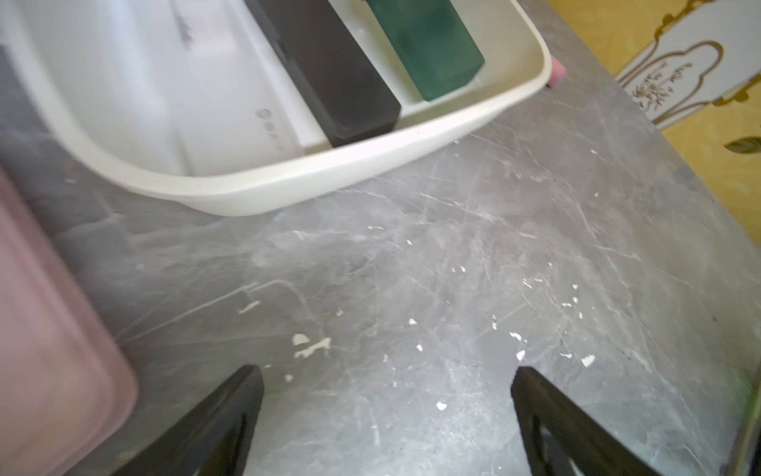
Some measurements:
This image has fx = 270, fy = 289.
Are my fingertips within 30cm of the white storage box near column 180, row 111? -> yep
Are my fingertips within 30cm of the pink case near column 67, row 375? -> yep
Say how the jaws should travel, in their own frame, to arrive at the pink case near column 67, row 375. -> 14.3cm left / 2.1cm down / 1.7cm forward
